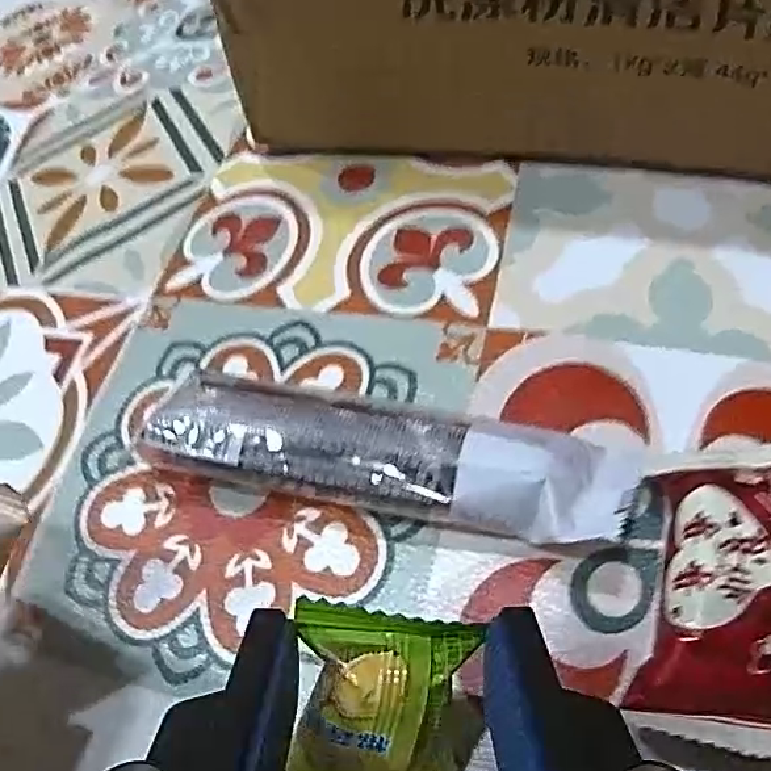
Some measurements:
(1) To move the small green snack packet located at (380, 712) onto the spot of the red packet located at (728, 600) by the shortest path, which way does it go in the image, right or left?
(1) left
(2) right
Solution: (2)
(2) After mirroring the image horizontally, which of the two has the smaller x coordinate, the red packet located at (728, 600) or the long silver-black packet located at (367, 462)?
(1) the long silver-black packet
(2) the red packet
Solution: (2)
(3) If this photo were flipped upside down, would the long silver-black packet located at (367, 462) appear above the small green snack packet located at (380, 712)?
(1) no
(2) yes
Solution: (1)
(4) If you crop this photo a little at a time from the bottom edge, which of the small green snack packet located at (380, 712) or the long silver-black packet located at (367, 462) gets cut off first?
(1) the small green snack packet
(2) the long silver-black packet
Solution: (1)
